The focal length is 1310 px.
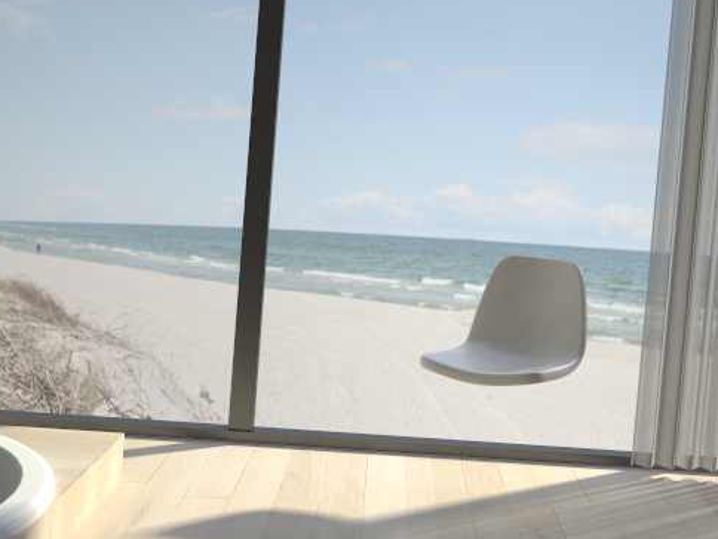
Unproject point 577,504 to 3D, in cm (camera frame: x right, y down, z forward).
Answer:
(62, 66, 369)

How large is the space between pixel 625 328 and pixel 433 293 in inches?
84.2

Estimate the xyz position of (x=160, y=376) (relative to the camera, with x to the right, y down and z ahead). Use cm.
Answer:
(-209, 114, 1440)

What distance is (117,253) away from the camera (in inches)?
558

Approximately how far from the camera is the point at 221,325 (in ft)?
47.4

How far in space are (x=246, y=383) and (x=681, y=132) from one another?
5.15 feet

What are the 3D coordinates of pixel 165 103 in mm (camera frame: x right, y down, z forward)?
(-2022, -1755, 14115)

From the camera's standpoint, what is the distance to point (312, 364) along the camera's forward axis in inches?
573

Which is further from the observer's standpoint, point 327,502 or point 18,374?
point 18,374

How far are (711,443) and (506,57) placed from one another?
10539 millimetres

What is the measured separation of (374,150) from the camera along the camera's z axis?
14371 mm

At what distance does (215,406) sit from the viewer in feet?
47.6

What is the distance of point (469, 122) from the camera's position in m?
14.3

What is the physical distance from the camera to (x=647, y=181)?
14037mm

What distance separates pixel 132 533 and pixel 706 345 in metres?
1.88

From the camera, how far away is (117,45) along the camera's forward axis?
549 inches

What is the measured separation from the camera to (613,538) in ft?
11.0

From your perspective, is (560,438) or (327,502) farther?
(560,438)

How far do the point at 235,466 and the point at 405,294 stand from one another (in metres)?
10.6

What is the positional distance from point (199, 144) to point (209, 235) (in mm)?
971

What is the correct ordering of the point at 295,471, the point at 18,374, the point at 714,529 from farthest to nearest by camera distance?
the point at 18,374 → the point at 295,471 → the point at 714,529

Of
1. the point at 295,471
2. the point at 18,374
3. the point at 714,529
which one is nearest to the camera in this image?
the point at 714,529

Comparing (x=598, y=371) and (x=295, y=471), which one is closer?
(x=295, y=471)
